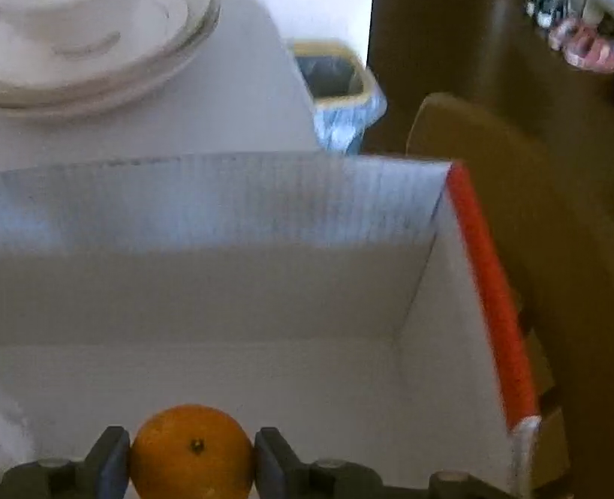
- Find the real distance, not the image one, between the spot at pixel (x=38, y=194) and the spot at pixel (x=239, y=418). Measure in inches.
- approximately 4.9 inches
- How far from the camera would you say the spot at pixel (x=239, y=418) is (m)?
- approximately 0.228 meters
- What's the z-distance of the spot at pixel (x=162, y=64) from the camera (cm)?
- approximately 32.3 centimeters
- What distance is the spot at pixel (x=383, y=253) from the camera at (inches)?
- approximately 8.2 inches
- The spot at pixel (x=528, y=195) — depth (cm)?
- approximately 30.4 centimeters
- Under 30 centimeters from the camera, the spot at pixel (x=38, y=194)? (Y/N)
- Y
